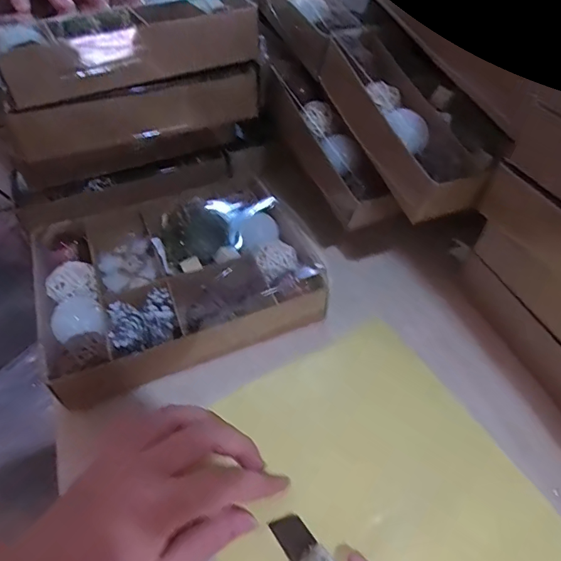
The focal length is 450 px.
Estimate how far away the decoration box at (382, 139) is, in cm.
34.5
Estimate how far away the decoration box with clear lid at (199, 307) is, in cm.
38.6
